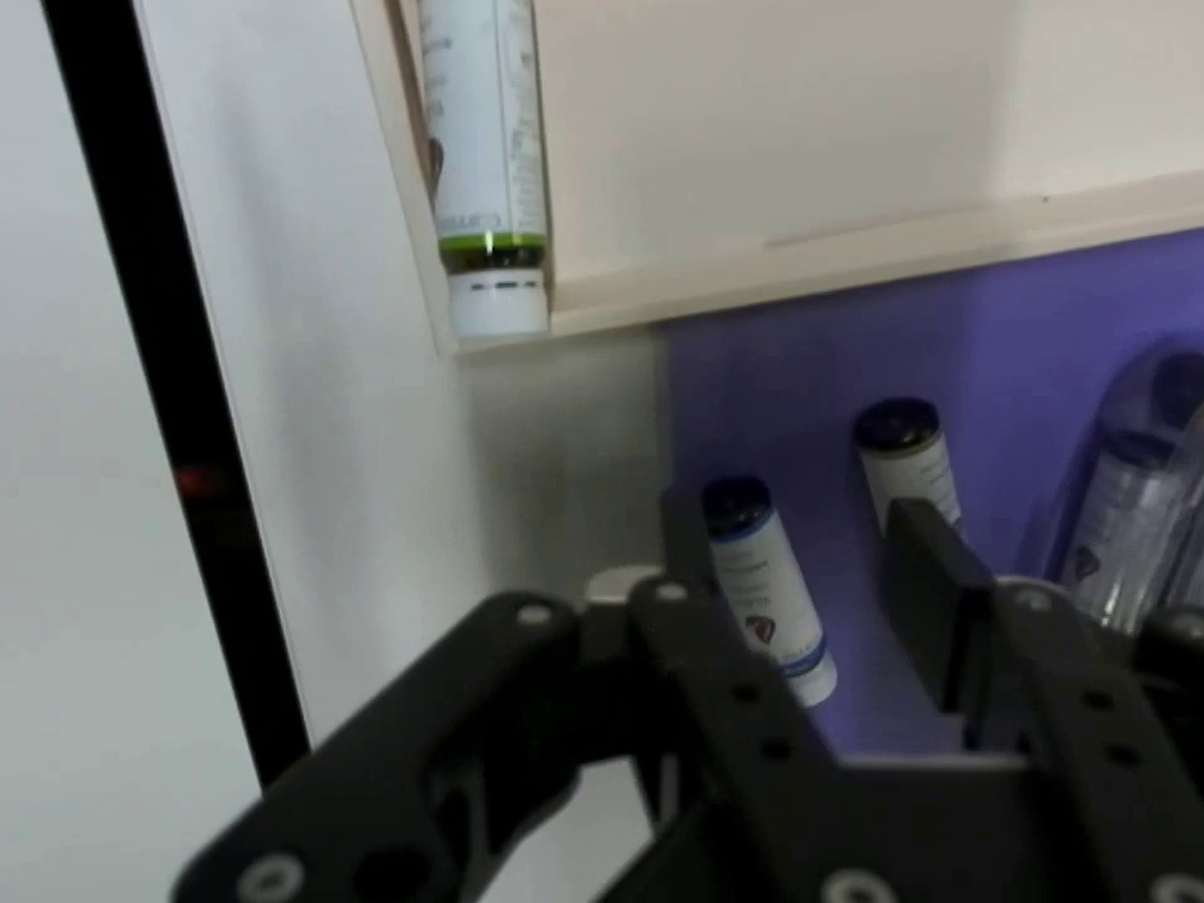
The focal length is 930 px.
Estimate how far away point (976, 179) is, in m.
0.250
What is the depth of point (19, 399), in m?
0.236
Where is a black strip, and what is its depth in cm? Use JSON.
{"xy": [95, 33], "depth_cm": 20.5}
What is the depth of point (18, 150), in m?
0.212
